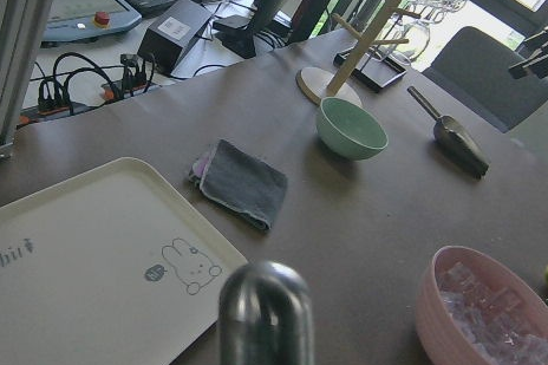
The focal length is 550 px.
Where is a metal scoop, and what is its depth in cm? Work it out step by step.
Location: (454, 138)
Opposite edges: (413, 86), (481, 175)
Size in pixels = √((481 - 413)² + (175 - 86)²) = 112 px
Physical size ≈ 23.3 cm
Depth = focal length · physical size / size in pixels = 550 · 23.3 / 112 = 114.4 cm
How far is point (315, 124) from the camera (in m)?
1.005
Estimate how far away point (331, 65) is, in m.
1.251
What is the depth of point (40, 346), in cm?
47.3
